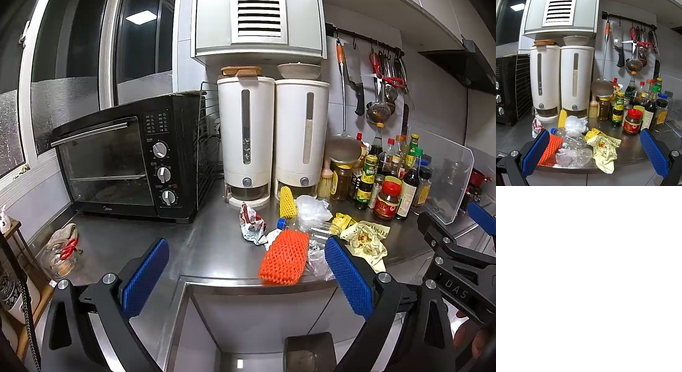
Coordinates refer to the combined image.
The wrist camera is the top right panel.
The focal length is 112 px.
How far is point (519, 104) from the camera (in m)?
0.533
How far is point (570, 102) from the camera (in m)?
0.551
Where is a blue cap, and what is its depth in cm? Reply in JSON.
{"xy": [553, 130], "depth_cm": 43.8}
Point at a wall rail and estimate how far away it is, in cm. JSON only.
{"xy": [629, 19], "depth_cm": 56.4}
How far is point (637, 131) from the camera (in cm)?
49.9
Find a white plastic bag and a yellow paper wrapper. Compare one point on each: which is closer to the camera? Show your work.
White plastic bag: at (575, 125), depth: about 46.8 cm
Yellow paper wrapper: at (605, 150), depth: about 34.5 cm
Depths: 34.5 < 46.8
Answer: yellow paper wrapper
